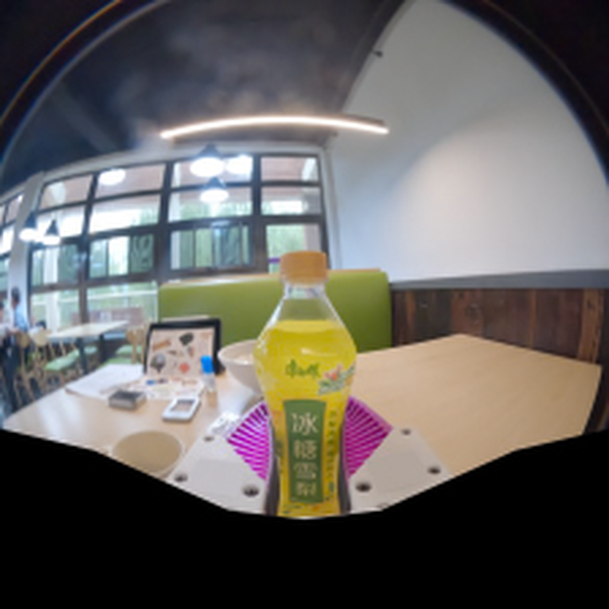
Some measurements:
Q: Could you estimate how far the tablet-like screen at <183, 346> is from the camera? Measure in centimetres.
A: Roughly 61.9 cm from the viewpoint.
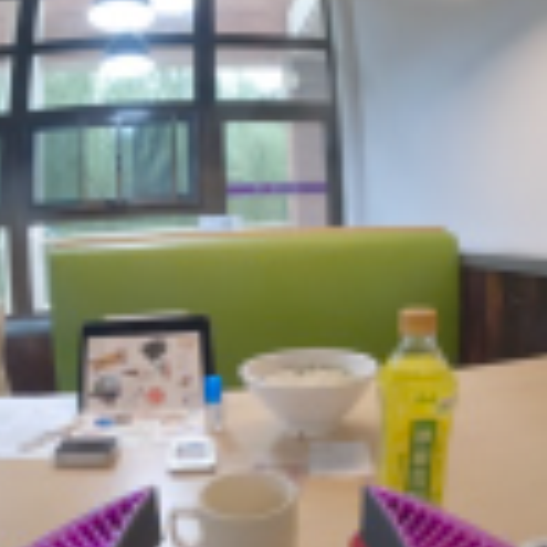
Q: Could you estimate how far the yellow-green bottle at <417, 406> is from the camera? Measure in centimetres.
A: Roughly 37.9 cm from the viewpoint.
